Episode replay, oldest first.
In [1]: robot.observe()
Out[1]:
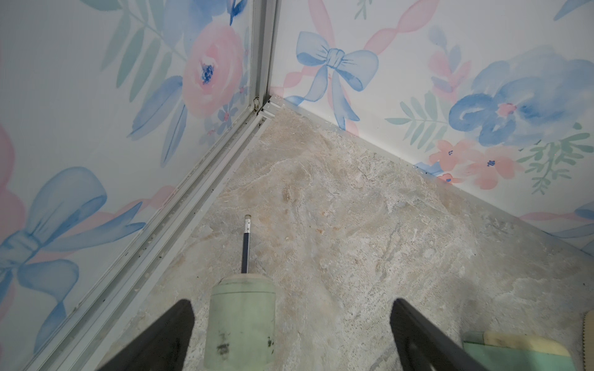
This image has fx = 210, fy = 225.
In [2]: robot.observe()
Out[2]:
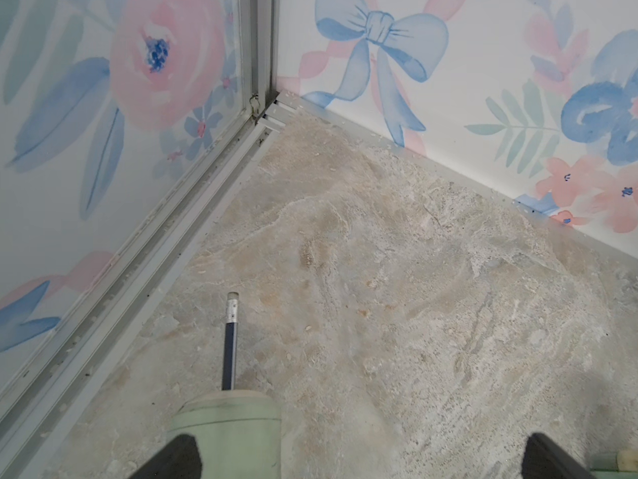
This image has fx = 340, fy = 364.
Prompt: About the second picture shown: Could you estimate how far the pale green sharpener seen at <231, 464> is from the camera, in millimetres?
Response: 157

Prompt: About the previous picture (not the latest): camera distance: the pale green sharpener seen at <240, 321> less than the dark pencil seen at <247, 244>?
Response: yes

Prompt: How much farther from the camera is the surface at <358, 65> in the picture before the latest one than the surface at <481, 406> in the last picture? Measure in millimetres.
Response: 79

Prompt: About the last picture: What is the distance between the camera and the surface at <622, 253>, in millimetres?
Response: 392

